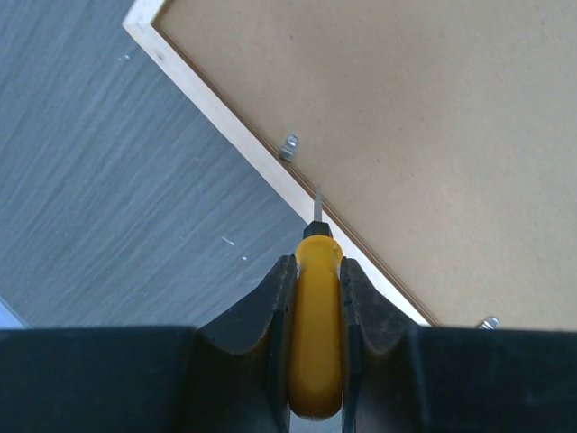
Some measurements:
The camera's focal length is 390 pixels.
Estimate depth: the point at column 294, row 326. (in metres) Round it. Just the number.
0.11
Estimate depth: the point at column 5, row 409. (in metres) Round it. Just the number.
0.03
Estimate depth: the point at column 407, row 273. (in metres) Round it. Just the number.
0.25
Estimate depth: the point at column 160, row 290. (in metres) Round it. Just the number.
0.33
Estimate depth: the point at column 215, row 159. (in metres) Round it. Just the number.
0.28
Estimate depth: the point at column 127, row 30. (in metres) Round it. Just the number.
0.25
